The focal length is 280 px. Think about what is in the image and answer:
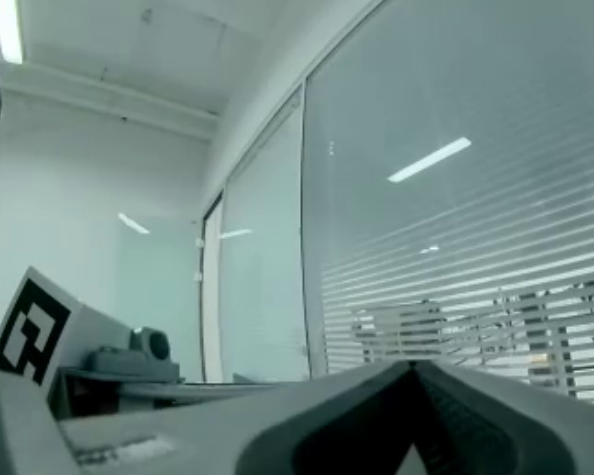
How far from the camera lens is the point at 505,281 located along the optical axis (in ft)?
1.381

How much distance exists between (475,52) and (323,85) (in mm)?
715

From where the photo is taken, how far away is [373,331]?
2.284 feet

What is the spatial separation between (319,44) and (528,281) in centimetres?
135.2

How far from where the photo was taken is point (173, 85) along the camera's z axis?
2648 mm

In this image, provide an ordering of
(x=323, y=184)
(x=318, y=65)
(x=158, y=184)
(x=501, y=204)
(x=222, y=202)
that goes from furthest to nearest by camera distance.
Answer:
1. (x=158, y=184)
2. (x=222, y=202)
3. (x=318, y=65)
4. (x=323, y=184)
5. (x=501, y=204)

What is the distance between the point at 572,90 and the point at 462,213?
0.361 m

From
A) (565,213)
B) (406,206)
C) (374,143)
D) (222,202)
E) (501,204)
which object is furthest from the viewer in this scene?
(222,202)

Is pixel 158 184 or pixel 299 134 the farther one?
pixel 158 184

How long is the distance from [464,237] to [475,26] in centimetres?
60.0

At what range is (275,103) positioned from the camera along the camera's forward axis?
4.950ft

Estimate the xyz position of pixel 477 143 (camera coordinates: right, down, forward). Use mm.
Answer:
(385, -212, 500)

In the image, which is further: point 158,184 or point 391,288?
point 158,184

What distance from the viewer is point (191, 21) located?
2.024 metres

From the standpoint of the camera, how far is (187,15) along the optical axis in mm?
1982

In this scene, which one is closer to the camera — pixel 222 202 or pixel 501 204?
pixel 501 204

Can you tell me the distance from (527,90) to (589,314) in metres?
0.487

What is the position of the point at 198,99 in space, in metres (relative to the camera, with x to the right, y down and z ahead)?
(-1.070, -1.341, 2.800)

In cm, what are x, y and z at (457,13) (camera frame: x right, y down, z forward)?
(41.1, -67.7, 57.6)

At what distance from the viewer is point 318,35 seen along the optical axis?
1.249m

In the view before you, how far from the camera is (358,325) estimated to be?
2.444 feet

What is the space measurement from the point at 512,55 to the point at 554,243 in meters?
0.465

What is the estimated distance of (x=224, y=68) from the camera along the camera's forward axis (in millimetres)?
2436
